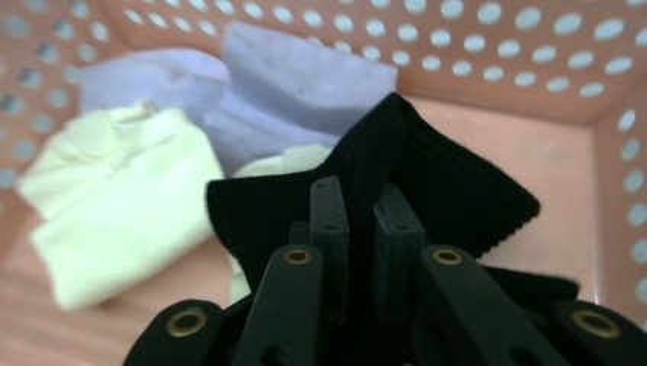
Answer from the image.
**Question:** I'm trying to figure out if the pink perforated basket located at [518, 130] or the cream sock located at [121, 199] is closer to the camera. Which?
**Answer:** the cream sock

**Question:** Tell me the distance from the viewpoint to the spot at [533, 147].
**Answer:** 16.6 cm

**Question:** What's the range from the camera to the spot at [290, 93]?
**Answer:** 14.7 cm

**Question:** Say the depth of the black ribbed sock located at [449, 176].
**Answer:** 12.1 cm

